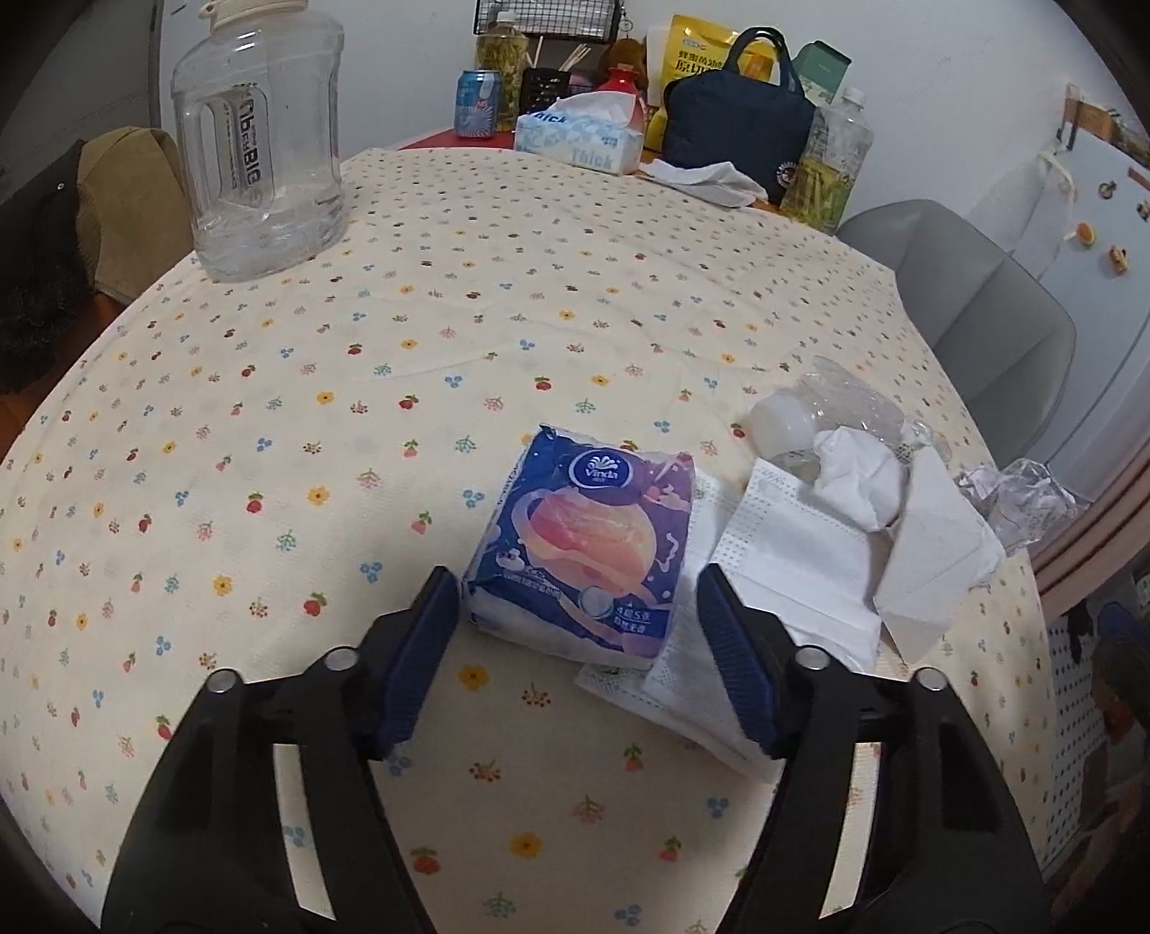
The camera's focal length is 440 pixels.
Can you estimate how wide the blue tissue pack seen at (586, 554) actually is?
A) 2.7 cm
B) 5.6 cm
B

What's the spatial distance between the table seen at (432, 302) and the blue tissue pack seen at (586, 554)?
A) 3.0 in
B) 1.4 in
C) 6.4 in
C

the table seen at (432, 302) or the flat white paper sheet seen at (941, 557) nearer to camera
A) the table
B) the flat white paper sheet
B

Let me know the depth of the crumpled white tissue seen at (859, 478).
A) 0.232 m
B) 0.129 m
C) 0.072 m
B

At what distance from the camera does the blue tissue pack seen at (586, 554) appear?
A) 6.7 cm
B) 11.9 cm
B

